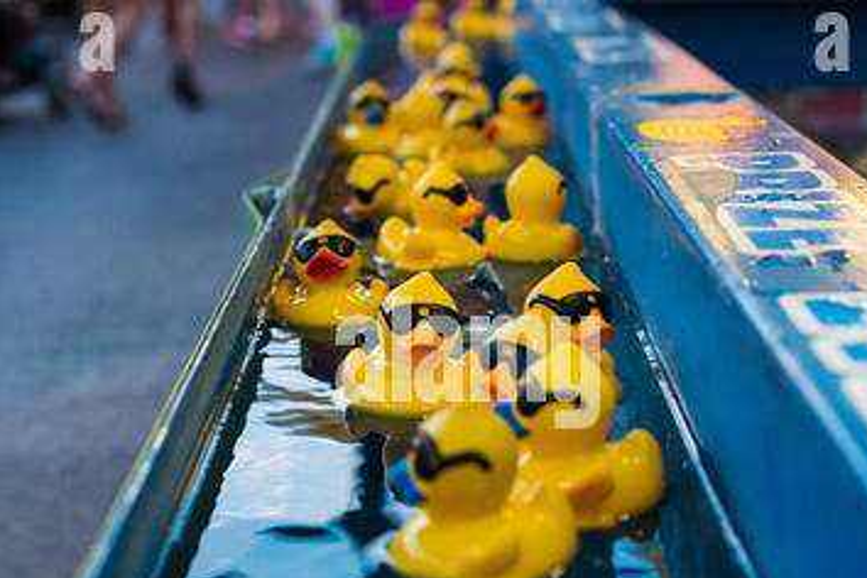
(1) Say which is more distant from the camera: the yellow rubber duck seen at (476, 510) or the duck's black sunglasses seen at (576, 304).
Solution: the duck's black sunglasses
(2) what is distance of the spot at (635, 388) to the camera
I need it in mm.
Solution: ~825 mm
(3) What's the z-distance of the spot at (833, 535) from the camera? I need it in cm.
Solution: ~56.5 cm
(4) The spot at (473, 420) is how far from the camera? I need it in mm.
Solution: ~628 mm
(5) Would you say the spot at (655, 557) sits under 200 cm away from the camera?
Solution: yes
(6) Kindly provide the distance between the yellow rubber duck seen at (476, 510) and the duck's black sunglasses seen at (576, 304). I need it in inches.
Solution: ~6.7 in
